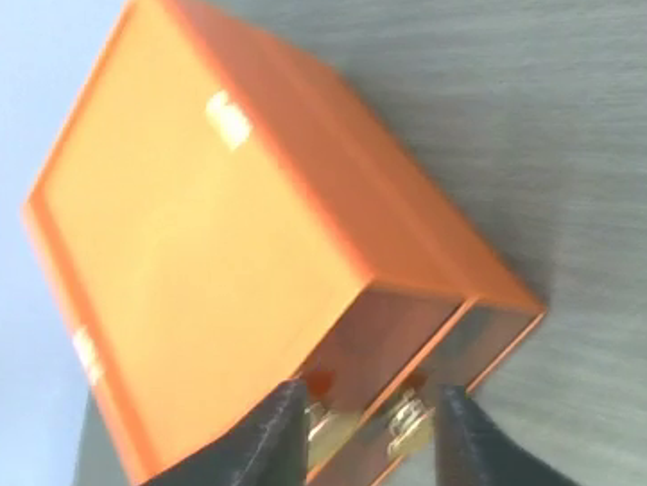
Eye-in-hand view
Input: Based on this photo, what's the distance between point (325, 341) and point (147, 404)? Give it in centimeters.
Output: 11.5
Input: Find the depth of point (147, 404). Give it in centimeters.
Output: 33.3
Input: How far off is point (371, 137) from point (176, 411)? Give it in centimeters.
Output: 18.6
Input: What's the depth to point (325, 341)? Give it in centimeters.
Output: 26.4
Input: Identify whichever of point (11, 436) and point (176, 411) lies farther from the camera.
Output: point (11, 436)
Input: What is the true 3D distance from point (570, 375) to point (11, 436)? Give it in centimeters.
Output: 51.4
